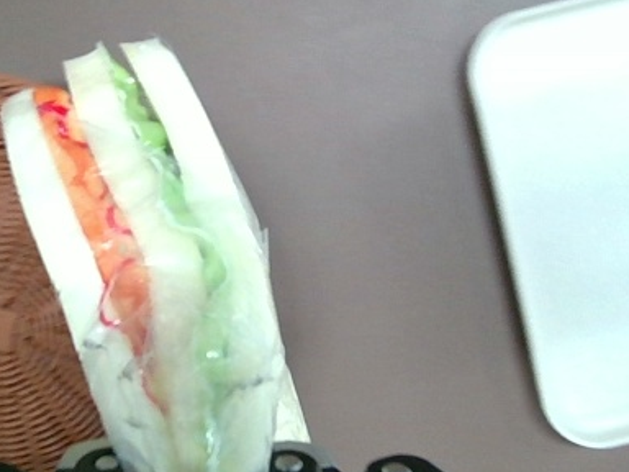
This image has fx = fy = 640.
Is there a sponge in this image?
nope
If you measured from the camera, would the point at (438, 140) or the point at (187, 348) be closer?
point at (187, 348)
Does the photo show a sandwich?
yep
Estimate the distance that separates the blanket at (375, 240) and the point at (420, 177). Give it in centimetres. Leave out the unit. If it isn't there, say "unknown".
unknown
